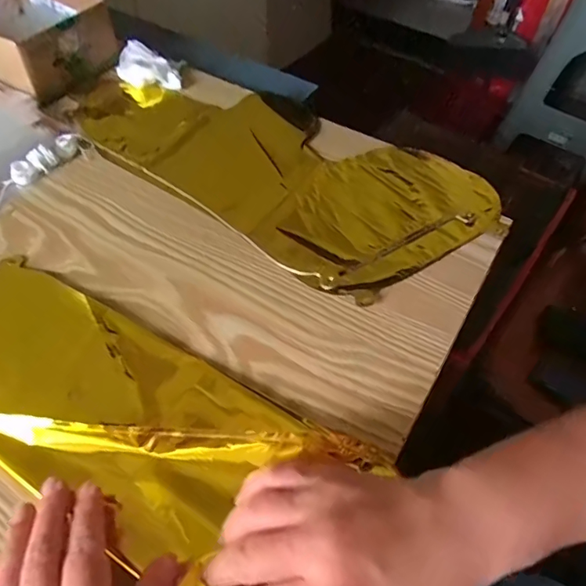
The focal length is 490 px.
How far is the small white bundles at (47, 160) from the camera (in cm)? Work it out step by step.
Endpoints: (3, 184), (82, 137)
Actual size ≈ 8.9 cm
Size in the image = sqrt((82 - 3)^2 + (184 - 137)^2) = 92 px
Depth = focal length * actual size / size in the image = 490 * 8.9 / 92 = 47.4 cm
